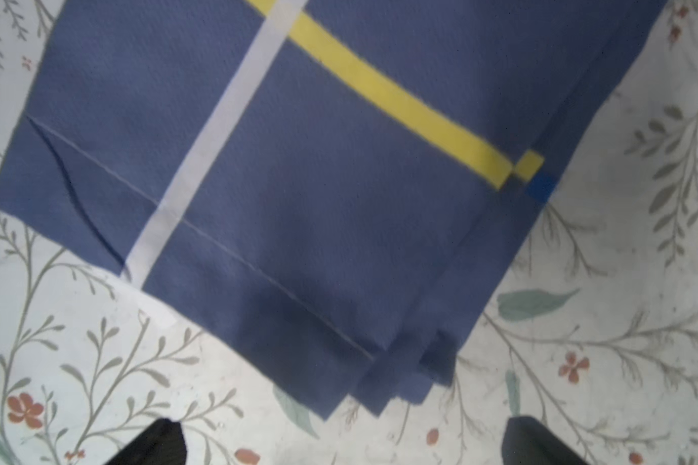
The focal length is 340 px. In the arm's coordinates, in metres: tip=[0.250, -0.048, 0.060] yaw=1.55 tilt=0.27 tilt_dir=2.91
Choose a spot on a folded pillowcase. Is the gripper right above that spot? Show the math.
Folded pillowcase: pixel (301, 175)
Going straight down, the gripper lands at: (334, 366)
Error right in the picture ≈ -0.010 m
Error up in the picture ≈ 0.066 m
Picture right, in the arm's axes = (cos(yaw), sin(yaw)) = (cos(1.55), sin(1.55)) = (0.021, 1.000)
Picture up, in the arm's axes = (-sin(yaw), cos(yaw)) = (-1.000, 0.021)
Move = error right × picture right + error up × picture up = -0.010 × (0.021, 1.000) + 0.066 × (-1.000, 0.021) = (-0.066, -0.009) m
New position = tip + move = (0.250, -0.048) + (-0.066, -0.009) = (0.184, -0.057) m
Length of the move = √((-0.066)² + (-0.009)²) = 0.067 m
Lined up (within 0.02 m)? 0.067 ≥ 0.02, so no
